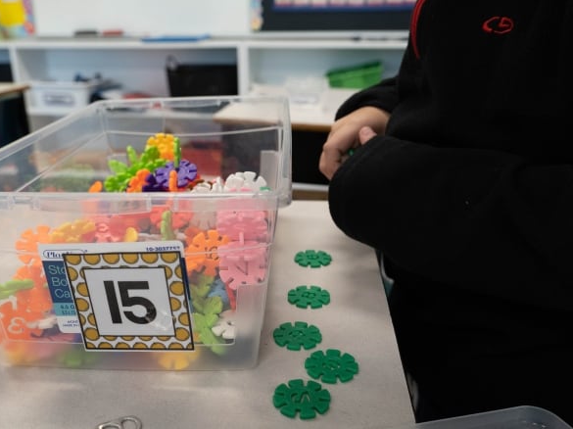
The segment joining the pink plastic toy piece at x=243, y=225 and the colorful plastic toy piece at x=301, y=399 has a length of 5 inches.
